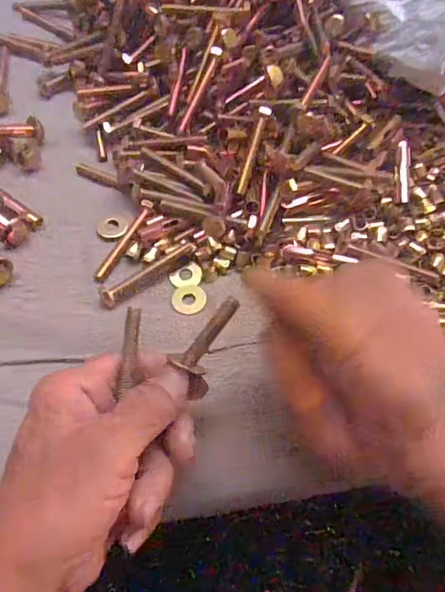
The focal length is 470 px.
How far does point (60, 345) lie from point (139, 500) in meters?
0.108

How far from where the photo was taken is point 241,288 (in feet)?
0.971

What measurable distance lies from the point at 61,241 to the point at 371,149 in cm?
22.1

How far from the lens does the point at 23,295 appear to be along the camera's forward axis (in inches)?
11.12

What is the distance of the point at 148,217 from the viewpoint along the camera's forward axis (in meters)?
0.310

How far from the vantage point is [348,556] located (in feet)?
0.969

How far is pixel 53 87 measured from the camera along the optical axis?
0.372m

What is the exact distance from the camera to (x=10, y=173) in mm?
326

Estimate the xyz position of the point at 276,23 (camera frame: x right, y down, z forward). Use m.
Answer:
(0.040, -0.203, 0.351)

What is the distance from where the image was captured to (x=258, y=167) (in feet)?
1.036

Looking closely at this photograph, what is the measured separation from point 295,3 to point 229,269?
0.208 metres

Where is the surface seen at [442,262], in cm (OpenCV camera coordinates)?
(13.9, -2.1, 29.7)

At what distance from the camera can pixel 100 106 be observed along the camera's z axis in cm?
34.1

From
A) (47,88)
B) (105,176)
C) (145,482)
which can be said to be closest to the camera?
(145,482)

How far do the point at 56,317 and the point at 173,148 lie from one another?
145 mm

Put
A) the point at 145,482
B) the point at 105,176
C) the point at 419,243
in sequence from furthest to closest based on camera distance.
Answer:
1. the point at 105,176
2. the point at 419,243
3. the point at 145,482

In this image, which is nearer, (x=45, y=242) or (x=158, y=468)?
(x=158, y=468)

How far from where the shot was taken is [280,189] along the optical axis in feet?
1.035

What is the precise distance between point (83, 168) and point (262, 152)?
0.419ft

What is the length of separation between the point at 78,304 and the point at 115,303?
0.023 metres

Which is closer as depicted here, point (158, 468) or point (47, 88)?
point (158, 468)

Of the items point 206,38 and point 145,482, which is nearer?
point 145,482

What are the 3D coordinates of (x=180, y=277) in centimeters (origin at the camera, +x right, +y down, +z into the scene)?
(-2.6, -1.1, 29.9)
